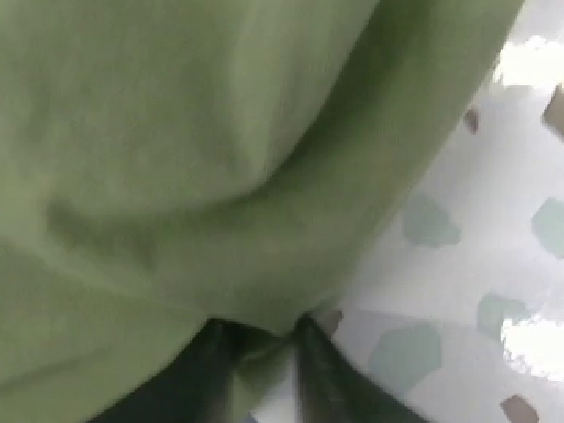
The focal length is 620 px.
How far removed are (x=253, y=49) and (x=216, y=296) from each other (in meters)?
0.050

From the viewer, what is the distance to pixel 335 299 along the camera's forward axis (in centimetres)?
15.6

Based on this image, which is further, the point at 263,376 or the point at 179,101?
the point at 263,376

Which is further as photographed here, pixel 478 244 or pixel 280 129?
pixel 478 244

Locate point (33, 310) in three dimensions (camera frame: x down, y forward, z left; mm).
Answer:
(23, 143, 59)

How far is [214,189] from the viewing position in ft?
0.394

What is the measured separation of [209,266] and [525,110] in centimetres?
7.8

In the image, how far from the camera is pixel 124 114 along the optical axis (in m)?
0.122

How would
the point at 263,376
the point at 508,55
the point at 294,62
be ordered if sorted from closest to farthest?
the point at 294,62, the point at 508,55, the point at 263,376

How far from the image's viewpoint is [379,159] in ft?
0.395

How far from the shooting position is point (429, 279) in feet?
0.493

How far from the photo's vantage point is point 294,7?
11.0cm

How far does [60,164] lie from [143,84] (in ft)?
0.077

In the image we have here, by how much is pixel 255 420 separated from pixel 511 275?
0.078 metres

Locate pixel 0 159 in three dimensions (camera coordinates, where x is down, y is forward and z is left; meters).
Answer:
(-0.011, 0.127, 0.058)

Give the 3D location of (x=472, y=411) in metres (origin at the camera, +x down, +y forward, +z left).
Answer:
(0.050, 0.153, -0.048)

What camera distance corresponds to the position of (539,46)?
0.450ft

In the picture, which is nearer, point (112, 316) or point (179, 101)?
point (179, 101)

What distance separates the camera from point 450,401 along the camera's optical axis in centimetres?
15.4

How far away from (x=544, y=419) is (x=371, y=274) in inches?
2.18

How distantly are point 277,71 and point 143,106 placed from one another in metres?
0.028

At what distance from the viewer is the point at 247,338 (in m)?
0.147

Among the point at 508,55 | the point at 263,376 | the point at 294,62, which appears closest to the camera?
the point at 294,62
